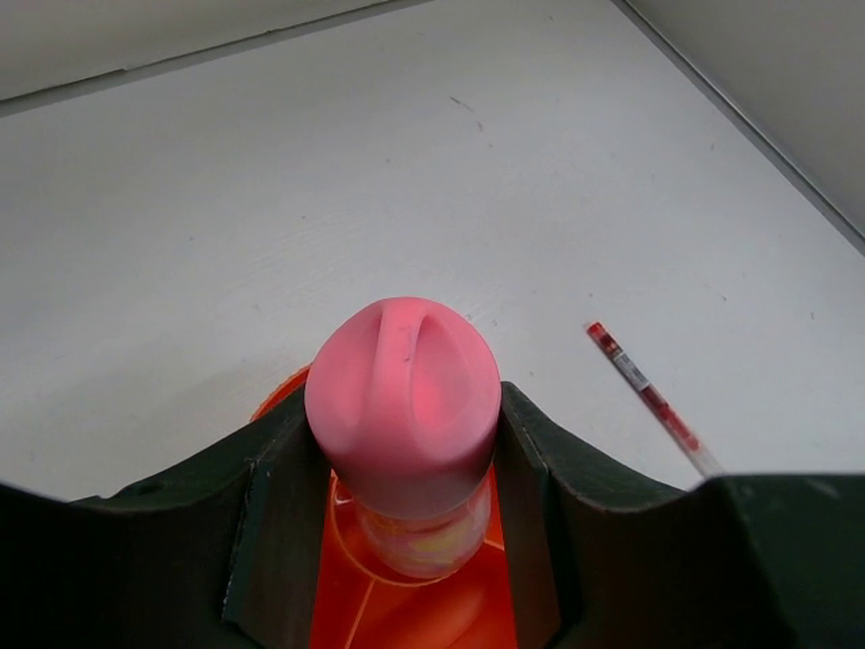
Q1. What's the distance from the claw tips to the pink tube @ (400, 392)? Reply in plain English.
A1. The fingertips are 38 mm from the pink tube @ (400, 392).

